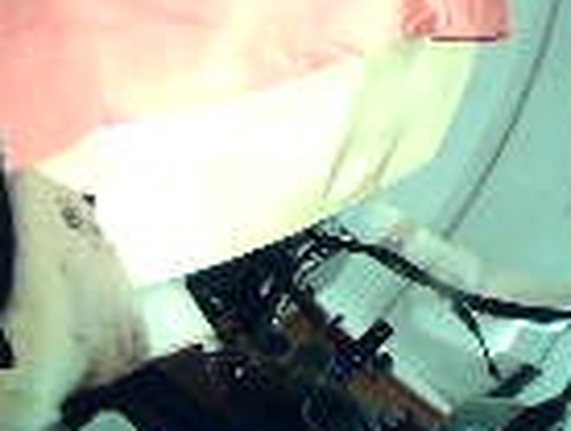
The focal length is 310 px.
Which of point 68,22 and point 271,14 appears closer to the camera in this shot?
point 68,22

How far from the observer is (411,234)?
0.642m

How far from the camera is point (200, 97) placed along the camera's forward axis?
194 mm

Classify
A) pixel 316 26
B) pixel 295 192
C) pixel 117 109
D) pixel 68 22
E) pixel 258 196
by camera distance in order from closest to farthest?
pixel 68 22
pixel 117 109
pixel 316 26
pixel 258 196
pixel 295 192

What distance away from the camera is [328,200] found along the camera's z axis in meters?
0.533

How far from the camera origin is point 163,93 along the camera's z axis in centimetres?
17.2

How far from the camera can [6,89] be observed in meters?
0.106

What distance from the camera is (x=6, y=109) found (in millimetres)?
112

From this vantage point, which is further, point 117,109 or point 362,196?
point 362,196

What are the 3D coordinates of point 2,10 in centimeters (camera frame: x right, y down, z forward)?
(-12.4, -6.9, 8.1)

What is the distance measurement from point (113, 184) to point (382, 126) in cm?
40.6

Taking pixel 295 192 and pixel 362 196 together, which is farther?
pixel 362 196

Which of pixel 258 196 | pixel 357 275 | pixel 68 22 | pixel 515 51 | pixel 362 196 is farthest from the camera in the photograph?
pixel 357 275

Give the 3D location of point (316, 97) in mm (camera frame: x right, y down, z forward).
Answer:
(35, -119, 320)

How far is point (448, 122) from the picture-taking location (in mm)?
823

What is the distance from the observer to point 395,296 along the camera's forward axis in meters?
1.754

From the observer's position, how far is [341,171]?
492 mm

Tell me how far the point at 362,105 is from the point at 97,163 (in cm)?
32.6

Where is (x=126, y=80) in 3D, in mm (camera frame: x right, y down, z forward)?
(-88, -66, 149)

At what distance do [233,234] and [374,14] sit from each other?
0.295 metres

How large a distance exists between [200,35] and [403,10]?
0.256 metres

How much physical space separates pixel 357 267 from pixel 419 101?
1.370 metres

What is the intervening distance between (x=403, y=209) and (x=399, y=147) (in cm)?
97.9
